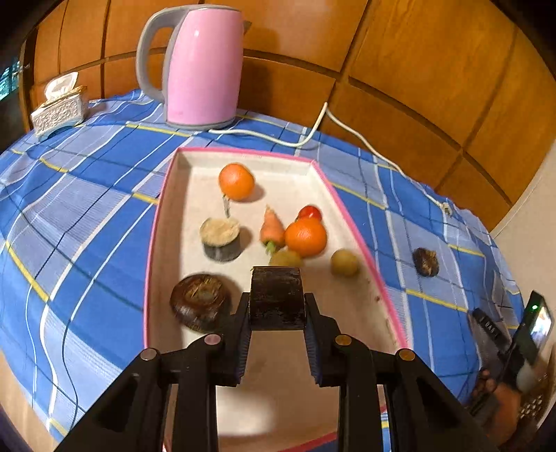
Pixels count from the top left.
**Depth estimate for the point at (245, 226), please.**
21.4 centimetres

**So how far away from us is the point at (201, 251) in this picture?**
18.2 centimetres

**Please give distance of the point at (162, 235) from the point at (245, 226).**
8.3 centimetres

